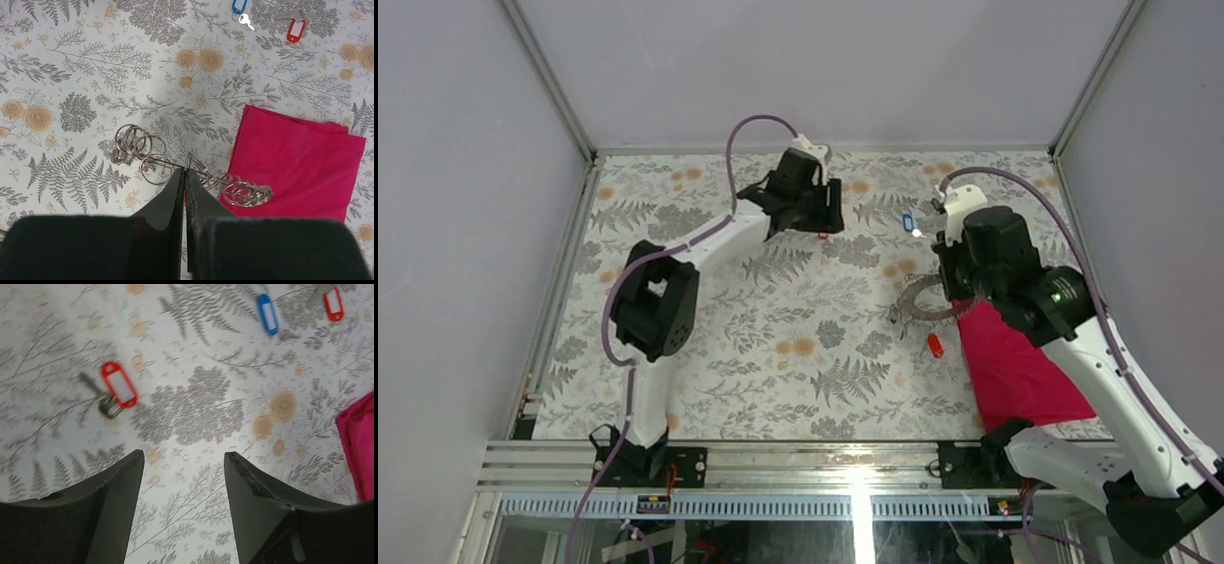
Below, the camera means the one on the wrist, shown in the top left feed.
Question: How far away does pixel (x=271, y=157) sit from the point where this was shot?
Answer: 38.2 cm

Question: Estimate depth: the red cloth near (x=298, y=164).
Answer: 38.7 cm

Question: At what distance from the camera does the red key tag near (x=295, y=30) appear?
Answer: 41.0 cm

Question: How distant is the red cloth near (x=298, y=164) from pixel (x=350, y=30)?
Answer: 25.4 cm

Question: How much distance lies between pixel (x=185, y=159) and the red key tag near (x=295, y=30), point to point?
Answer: 28.4 cm

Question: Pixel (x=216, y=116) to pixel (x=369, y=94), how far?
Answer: 27.2 cm

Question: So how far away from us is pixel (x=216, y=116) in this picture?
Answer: 40.1 cm

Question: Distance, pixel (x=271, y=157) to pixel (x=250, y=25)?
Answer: 22.2 cm

